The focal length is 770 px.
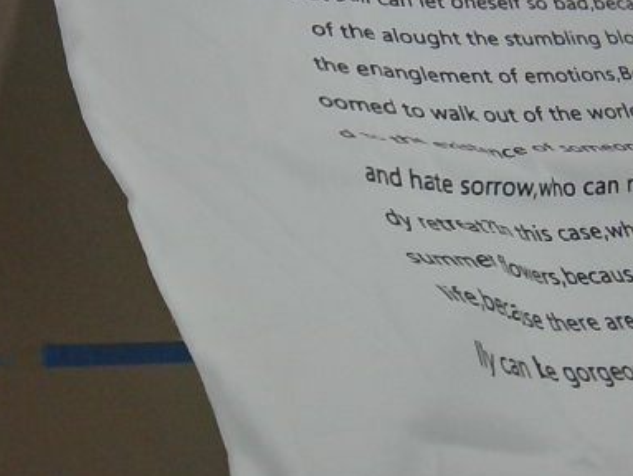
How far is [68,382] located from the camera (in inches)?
13.41

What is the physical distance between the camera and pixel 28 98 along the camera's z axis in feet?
1.12

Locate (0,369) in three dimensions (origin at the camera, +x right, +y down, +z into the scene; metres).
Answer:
(-0.139, 0.058, 0.333)

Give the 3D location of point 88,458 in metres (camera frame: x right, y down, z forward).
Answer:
(-0.103, 0.100, 0.342)

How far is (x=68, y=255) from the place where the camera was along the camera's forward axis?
1.127ft

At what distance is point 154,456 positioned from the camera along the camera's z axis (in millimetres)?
350

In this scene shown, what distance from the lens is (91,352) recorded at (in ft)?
1.13

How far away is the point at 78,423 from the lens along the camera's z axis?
13.43 inches

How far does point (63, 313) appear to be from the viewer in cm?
34.2

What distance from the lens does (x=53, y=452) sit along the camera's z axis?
338 mm

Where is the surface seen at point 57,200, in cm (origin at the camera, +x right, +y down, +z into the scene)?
(-11.8, -1.7, 34.3)

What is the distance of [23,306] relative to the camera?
33.7 centimetres

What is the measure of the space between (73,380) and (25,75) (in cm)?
14.0
